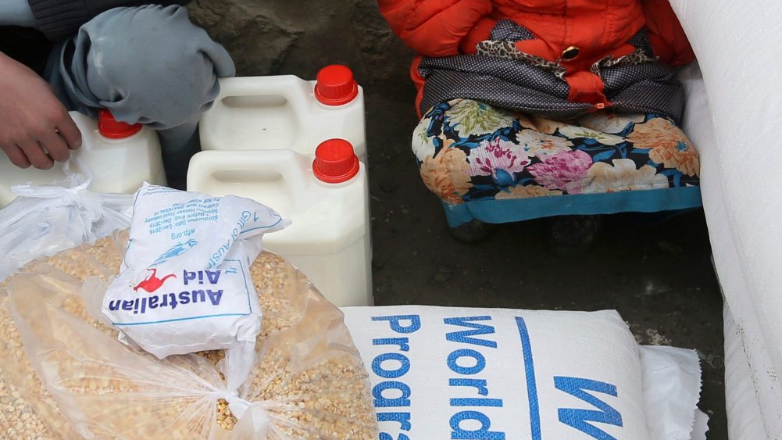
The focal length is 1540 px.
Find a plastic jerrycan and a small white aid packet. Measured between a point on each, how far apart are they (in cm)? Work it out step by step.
Plastic jerrycan: pixel (305, 211), depth ≈ 153.6 cm
Small white aid packet: pixel (189, 273), depth ≈ 124.1 cm
Offset across the image ≈ 6.2 cm
Depth offset = 153.6 - 124.1 = 29.5 cm
Total distance = √(offset across the image² + depth offset²) = √(6.2² + 29.5²) = 30.1 cm
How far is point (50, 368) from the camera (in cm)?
121.1
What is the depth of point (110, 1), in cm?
159.6
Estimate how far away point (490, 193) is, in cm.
170.8
